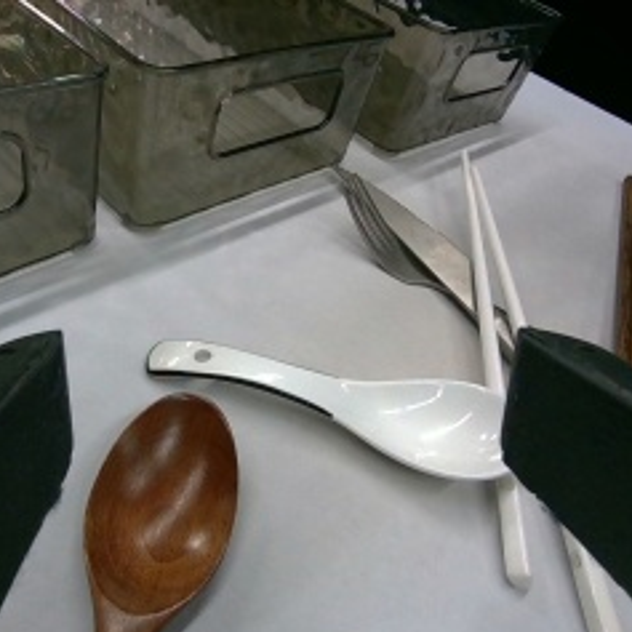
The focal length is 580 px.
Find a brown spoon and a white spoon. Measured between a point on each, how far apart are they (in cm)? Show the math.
Brown spoon: at (166, 486), depth ≈ 16.4 cm
White spoon: at (428, 420), depth ≈ 20.7 cm
Difference in the image plane ≈ 8.8 cm
Depth difference = 20.7 - 16.4 = 4.3 cm
Distance = √(difference in the image plane² + depth difference²) = √(8.8² + 4.3²) = 9.8 cm
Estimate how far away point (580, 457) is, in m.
0.079
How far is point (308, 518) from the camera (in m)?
0.183
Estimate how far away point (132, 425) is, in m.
0.176
